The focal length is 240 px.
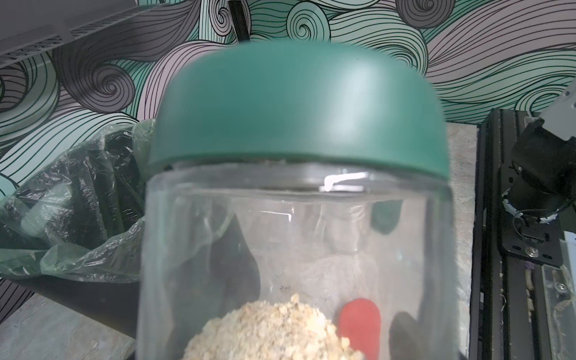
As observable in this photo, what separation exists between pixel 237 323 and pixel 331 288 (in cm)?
2.6

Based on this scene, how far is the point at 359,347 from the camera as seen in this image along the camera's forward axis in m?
0.063

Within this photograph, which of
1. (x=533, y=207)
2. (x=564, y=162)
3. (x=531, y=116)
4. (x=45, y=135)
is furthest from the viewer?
(x=531, y=116)

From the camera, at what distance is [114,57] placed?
54.3 centimetres

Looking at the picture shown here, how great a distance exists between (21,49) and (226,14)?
56.2cm

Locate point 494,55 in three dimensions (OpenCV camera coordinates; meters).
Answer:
(0.467, -0.263, 0.553)

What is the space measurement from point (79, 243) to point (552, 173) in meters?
0.592

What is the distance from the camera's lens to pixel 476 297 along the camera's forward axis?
0.335 meters

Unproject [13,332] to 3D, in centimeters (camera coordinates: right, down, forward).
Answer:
(-47.9, 24.9, 42.4)

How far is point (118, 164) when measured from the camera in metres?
0.322

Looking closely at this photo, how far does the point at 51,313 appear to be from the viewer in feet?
1.435

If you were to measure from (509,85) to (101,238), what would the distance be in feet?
2.770

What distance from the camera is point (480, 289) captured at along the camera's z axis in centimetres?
34.0

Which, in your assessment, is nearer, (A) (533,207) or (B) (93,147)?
(B) (93,147)

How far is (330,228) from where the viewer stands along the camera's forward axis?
6.4 centimetres

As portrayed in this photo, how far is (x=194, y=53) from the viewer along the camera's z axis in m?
0.699

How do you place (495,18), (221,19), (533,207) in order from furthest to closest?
(221,19)
(495,18)
(533,207)

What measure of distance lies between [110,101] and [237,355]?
65.6 cm

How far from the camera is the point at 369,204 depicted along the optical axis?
6.5cm

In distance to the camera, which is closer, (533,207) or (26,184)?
(26,184)

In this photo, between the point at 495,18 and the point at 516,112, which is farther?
the point at 516,112

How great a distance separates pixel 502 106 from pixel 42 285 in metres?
0.867

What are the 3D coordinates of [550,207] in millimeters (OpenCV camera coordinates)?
(384, 38, 350)
